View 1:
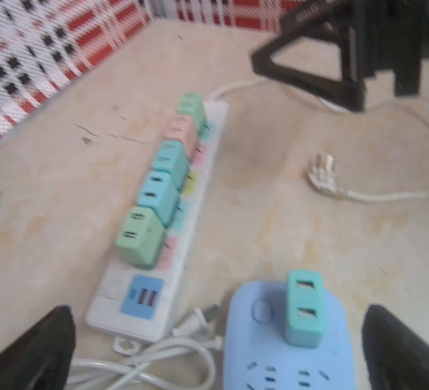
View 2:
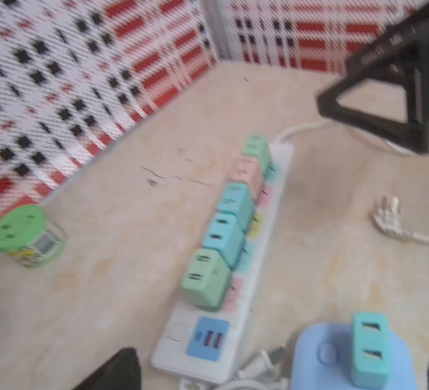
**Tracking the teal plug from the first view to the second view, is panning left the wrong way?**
yes

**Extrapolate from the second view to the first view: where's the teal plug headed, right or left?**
left

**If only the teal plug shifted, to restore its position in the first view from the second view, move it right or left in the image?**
left

